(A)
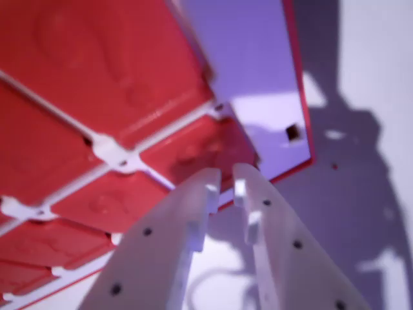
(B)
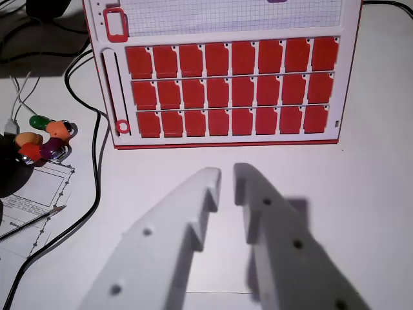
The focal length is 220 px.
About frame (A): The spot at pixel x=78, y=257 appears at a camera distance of 8 centimeters.
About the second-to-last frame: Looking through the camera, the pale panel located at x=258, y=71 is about 5 centimeters away.
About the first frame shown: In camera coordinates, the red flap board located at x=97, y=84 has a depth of 3 centimeters.
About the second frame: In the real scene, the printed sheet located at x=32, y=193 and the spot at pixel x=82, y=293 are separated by 15 centimeters, point to point.
